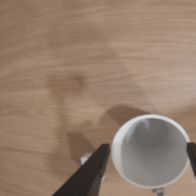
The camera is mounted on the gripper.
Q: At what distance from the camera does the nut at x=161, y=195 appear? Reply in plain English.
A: The range from the camera to the nut at x=161, y=195 is 26.0cm.
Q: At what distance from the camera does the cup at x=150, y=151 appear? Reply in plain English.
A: The range from the camera to the cup at x=150, y=151 is 25.5cm.
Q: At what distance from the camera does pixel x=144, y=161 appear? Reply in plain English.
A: The range from the camera to pixel x=144, y=161 is 22.5cm.
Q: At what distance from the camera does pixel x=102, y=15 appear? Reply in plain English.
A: The range from the camera to pixel x=102, y=15 is 29.4cm.
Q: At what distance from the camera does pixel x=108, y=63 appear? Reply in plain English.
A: The range from the camera to pixel x=108, y=63 is 29.1cm.
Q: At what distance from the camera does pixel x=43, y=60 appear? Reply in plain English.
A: The range from the camera to pixel x=43, y=60 is 33.5cm.
